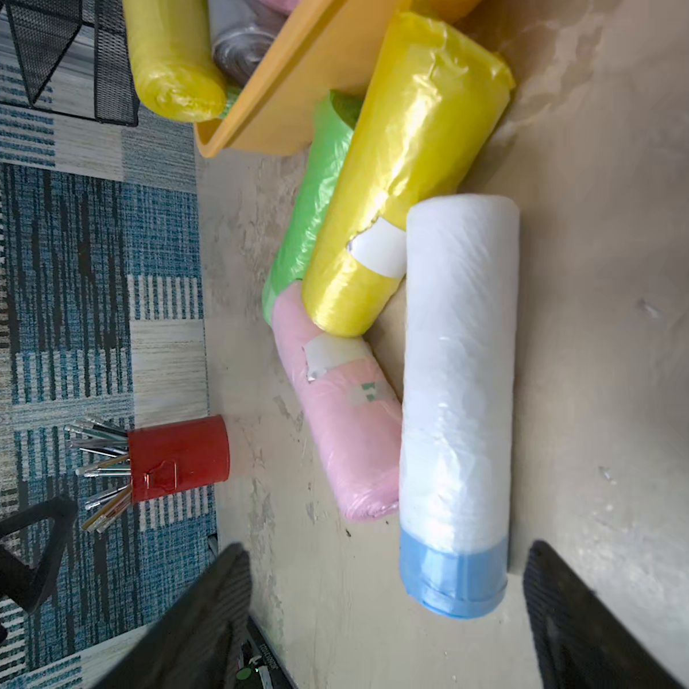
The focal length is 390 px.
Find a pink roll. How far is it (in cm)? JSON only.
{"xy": [343, 391], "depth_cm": 19.9}
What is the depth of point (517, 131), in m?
0.153
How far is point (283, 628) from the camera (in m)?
0.401
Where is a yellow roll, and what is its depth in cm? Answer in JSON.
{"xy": [439, 87], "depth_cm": 13.2}
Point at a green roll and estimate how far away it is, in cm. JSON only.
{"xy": [340, 108], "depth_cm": 19.5}
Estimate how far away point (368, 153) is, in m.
0.159
